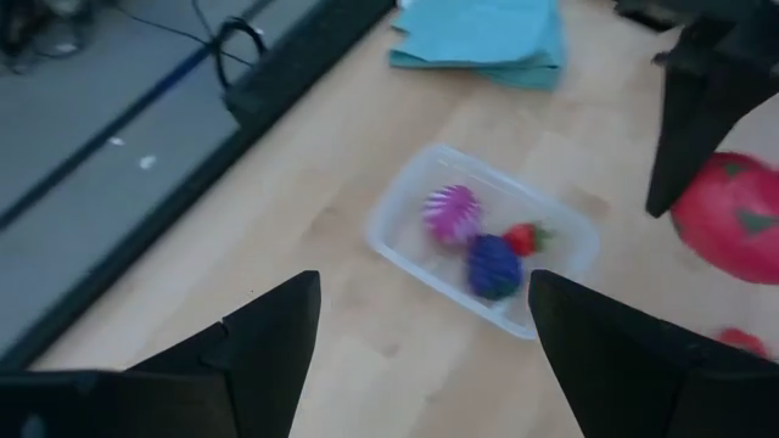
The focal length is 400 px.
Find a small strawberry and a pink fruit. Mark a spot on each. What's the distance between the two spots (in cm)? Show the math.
Small strawberry: pixel (526, 236), depth ≈ 35.4 cm
Pink fruit: pixel (453, 206), depth ≈ 35.8 cm
Difference across the image ≈ 7.1 cm
Depth difference = 35.8 − 35.4 = 0.4 cm
Straight-line distance = √(difference across the image² + depth difference²) = √(7.1² + 0.4²) = 7.1 cm
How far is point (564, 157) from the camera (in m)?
0.423
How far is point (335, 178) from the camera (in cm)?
41.9
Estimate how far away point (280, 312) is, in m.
0.079
